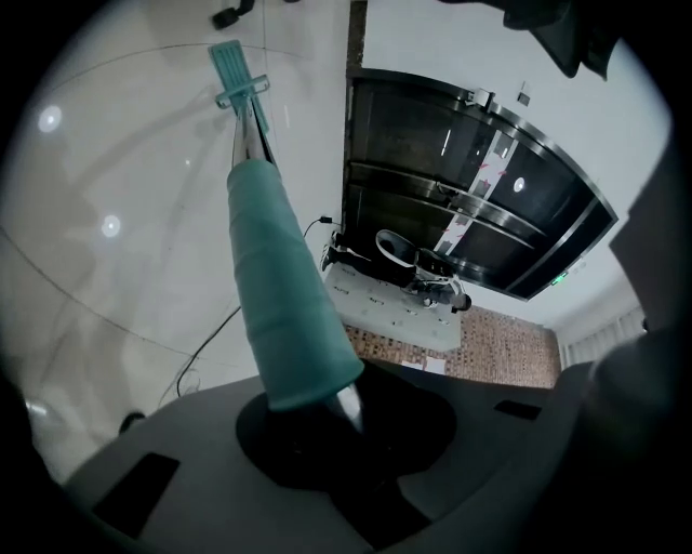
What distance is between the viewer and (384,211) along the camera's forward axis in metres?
1.60

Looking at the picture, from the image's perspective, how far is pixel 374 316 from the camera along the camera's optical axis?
1755 millimetres

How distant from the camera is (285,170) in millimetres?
615

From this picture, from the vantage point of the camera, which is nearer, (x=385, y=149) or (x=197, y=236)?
(x=197, y=236)

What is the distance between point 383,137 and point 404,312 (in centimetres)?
175.2

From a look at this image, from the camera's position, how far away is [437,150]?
1002mm

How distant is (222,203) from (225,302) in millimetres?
333

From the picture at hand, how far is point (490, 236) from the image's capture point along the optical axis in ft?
4.55

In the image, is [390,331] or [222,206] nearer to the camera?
[222,206]

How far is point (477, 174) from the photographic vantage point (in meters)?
1.01

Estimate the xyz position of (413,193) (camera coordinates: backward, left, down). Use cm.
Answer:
(-135.2, -64.6, -77.8)

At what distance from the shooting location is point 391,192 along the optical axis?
1.41 m

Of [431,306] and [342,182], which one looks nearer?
[342,182]

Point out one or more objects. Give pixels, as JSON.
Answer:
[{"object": "teal grip sleeve", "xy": [282, 291]}]

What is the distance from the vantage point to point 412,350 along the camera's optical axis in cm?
180.1

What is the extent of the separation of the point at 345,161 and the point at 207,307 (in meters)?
1.47

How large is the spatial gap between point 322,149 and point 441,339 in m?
2.24

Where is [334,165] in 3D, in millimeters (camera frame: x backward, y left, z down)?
(-1115, 72, -864)
